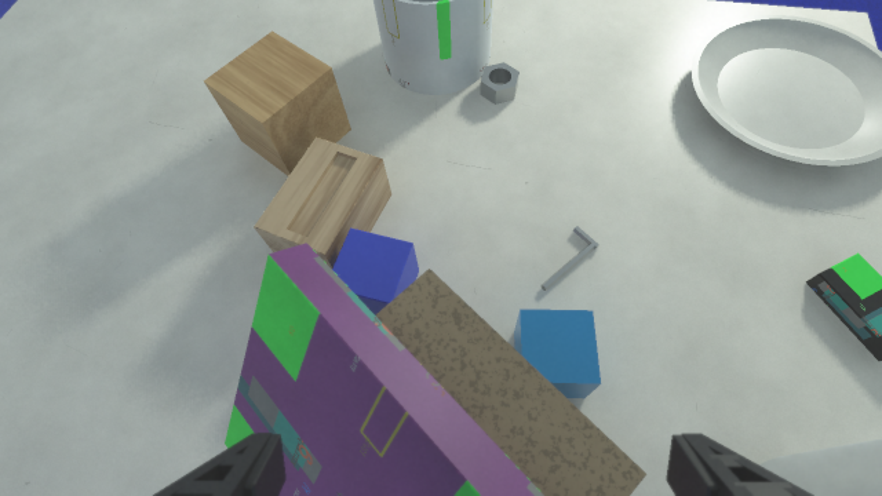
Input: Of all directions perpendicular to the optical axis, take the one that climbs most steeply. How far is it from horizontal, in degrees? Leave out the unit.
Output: 28
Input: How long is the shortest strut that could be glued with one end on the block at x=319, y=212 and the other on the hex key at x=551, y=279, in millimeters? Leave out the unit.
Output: 112
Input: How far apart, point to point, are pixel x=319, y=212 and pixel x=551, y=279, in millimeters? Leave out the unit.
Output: 142
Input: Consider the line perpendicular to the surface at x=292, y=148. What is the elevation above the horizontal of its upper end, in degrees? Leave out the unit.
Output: 0
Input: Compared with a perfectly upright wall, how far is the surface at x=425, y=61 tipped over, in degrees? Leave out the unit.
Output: 0
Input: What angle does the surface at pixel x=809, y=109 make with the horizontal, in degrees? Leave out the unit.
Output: 0
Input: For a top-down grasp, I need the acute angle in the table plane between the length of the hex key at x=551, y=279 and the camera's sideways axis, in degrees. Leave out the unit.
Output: 40
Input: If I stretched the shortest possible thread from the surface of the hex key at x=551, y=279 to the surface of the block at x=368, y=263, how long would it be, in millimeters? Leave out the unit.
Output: 74
